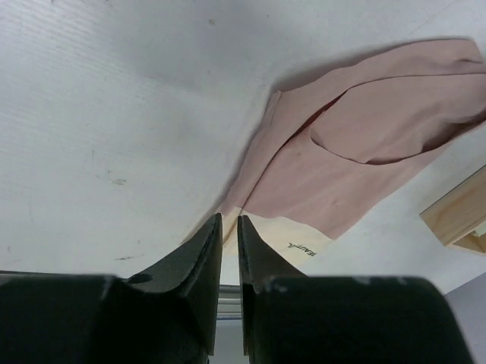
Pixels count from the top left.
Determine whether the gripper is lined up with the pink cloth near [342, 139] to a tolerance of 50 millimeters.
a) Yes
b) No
b) No
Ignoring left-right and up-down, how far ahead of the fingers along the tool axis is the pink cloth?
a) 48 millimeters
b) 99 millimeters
b) 99 millimeters
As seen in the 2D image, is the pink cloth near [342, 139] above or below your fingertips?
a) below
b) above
b) above
